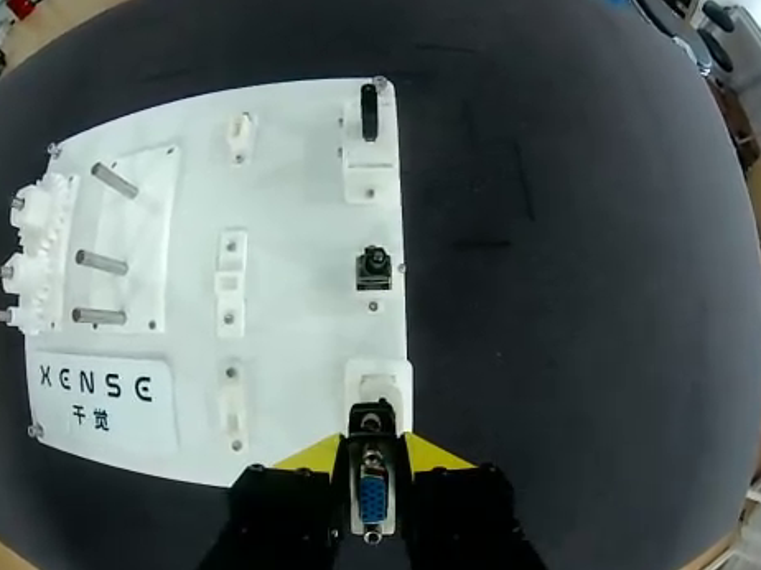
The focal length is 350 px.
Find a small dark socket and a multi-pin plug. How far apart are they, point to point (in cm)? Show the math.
Small dark socket: at (369, 270), depth ≈ 16.2 cm
Multi-pin plug: at (369, 498), depth ≈ 9.8 cm
Gap in the image plane ≈ 7.7 cm
Depth gap = 16.2 - 9.8 = 6.4 cm
Total distance = sqrt(gap in the image plane^2 + depth gap^2) = sqrt(7.7^2 + 6.4^2) = 10.0 cm
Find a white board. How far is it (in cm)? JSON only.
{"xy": [292, 173], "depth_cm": 18.4}
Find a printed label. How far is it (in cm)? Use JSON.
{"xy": [96, 387], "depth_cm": 16.5}
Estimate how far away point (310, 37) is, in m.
0.199
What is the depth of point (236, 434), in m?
0.173
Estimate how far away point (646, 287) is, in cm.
20.8
